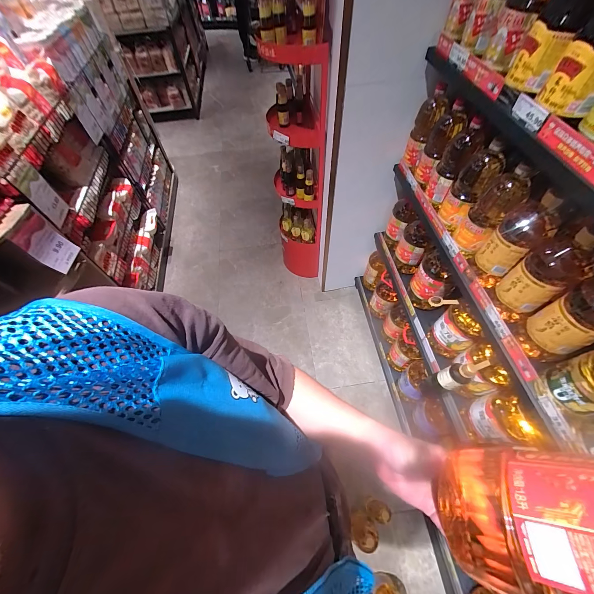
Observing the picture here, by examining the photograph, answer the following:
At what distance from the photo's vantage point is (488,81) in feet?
2.010

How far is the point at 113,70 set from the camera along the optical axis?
1.886 m

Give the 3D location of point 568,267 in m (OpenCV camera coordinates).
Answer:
(0.583, -0.063, 0.566)

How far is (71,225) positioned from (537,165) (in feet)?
5.719

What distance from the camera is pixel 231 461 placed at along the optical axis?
0.254 m

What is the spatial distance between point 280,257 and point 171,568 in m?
1.860

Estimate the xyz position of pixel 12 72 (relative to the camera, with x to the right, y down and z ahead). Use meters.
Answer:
(-1.245, -0.979, 1.154)

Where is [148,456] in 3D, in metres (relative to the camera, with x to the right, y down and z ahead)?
(-0.109, 0.118, 0.194)

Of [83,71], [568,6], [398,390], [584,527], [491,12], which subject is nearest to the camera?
[584,527]

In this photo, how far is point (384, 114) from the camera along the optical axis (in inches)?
40.16

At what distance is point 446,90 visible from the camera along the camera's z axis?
2.662 feet

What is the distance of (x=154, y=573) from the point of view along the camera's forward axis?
16.0 cm

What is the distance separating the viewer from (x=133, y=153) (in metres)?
1.892

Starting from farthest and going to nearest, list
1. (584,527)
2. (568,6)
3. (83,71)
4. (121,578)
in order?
(83,71) > (568,6) > (584,527) > (121,578)

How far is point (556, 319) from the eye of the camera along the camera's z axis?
56.4 cm

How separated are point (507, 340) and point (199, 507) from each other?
76.6cm

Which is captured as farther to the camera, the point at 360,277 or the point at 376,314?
the point at 360,277

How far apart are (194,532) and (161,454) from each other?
0.059 m

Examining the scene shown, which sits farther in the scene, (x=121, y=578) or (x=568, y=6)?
(x=568, y=6)

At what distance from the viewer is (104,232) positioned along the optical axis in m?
1.493

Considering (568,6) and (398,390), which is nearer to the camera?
(568,6)

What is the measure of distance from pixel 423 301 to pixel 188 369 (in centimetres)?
110.9

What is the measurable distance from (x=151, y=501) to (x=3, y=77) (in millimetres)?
1784
